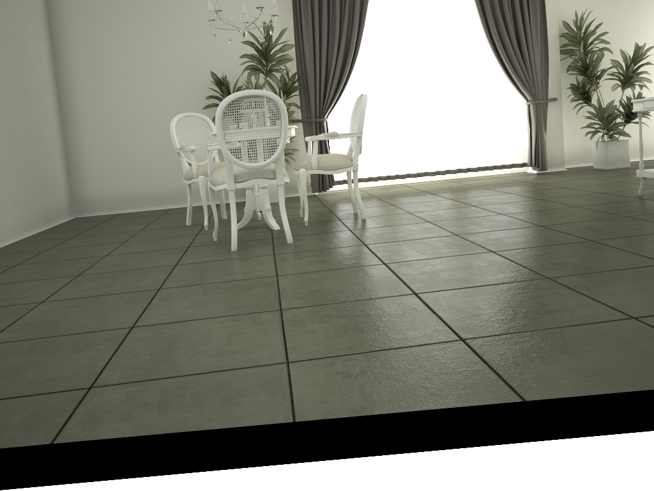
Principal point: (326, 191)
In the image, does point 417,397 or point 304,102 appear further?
point 304,102

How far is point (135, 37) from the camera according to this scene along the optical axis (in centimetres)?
684

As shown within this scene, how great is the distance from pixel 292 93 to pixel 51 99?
2798mm

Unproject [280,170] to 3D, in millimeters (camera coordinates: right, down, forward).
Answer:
(-320, -150, 3894)

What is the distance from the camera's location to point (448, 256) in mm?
3127

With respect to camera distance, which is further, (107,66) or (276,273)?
(107,66)

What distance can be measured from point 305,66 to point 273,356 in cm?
541

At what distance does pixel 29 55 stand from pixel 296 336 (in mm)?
5416

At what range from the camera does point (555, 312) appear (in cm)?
207

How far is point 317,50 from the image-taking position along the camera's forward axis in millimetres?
6837

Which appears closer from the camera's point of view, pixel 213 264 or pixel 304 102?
pixel 213 264

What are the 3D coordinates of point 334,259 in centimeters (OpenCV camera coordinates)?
(5, 39, 330)

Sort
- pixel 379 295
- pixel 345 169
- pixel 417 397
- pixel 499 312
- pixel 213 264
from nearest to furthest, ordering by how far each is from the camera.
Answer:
pixel 417 397 < pixel 499 312 < pixel 379 295 < pixel 213 264 < pixel 345 169

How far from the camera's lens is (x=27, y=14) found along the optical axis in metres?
6.10

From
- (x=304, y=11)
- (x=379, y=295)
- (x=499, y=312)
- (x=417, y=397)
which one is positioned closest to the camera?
(x=417, y=397)

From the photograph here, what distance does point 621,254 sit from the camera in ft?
9.33

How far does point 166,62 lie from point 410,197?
342cm

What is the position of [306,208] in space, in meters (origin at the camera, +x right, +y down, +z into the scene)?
(-0.17, 0.14, 4.65)

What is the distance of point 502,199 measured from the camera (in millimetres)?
5222

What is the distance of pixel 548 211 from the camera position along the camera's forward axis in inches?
170

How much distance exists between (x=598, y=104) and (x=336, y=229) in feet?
14.9

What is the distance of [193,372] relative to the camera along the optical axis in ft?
5.92

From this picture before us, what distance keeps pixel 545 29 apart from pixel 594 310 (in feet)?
19.8
